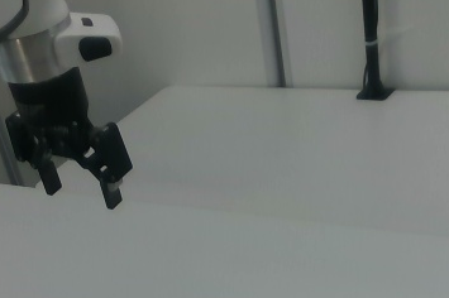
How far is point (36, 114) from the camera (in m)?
0.794
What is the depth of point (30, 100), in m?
0.785
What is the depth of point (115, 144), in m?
0.823
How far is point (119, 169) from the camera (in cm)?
83.4
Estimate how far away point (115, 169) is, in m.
0.825
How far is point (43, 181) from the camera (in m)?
0.904
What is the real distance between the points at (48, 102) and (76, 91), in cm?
3.3
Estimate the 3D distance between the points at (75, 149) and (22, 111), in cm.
6.8
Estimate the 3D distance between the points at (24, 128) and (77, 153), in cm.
8.5
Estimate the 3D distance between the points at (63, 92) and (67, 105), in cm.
1.5
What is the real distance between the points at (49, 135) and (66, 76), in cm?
7.9
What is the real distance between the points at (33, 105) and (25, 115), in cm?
2.0
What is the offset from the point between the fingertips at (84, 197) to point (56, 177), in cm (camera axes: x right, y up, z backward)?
-3.6, 2.5, -1.5
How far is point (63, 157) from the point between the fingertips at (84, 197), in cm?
6.4
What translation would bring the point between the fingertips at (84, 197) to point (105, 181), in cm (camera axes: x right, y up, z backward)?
3.4, 1.4, 5.9
